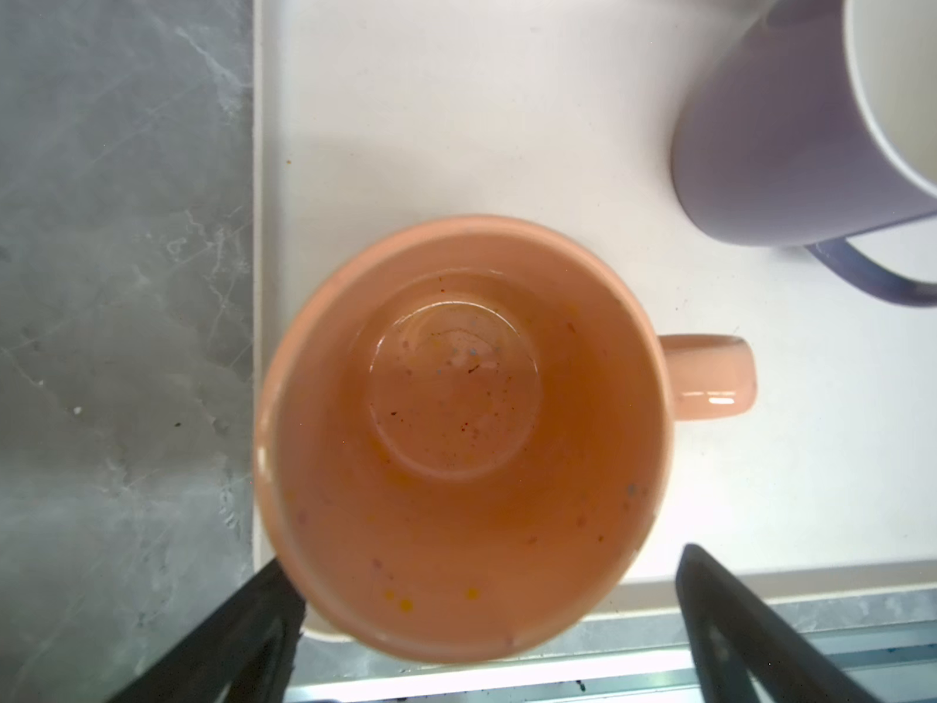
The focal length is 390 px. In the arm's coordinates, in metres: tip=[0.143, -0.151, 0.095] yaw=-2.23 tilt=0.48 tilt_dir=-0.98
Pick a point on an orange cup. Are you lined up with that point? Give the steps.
Orange cup: pixel (477, 393)
Going straight down, the gripper lands at: (458, 462)
Gap right in the image: about 0.007 m
Gap up in the image: about 0.031 m
Image right, in the arm's axes = (cos(yaw), sin(yaw)) = (cos(-2.23), sin(-2.23)) = (-0.612, -0.790)
Image up, in the arm's axes = (-sin(yaw), cos(yaw)) = (0.790, -0.612)
Move = gap right * image right + gap up * image up = 0.007 * (-0.612, -0.790) + 0.031 * (0.790, -0.612) = (0.020, -0.025) m
Goal = tip + move = (0.143, -0.151) + (0.020, -0.025) = (0.163, -0.176) m
Distance to move = sqrt(0.020^2 + (-0.025)^2) = 0.032 m
Lined up (within 0.02 m)? 0.032 >= 0.02, so no
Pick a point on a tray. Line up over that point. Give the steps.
Tray: pixel (434, 108)
Going straight down, the gripper lands at: (458, 462)
Gap right in the image: about -0.009 m
Gap up in the image: about 0.146 m
Image right, in the arm's axes = (cos(yaw), sin(yaw)) = (cos(-2.23), sin(-2.23)) = (-0.612, -0.790)
Image up, in the arm's axes = (-sin(yaw), cos(yaw)) = (0.790, -0.612)
Move = gap right * image right + gap up * image up = -0.009 * (-0.612, -0.790) + 0.146 * (0.790, -0.612) = (0.121, -0.082) m
Goal = tip + move = (0.143, -0.151) + (0.121, -0.082) = (0.264, -0.233) m
Distance to move = sqrt(0.121^2 + (-0.082)^2) = 0.146 m
Lined up already (within 0.02 m)? 0.146 >= 0.02, so no
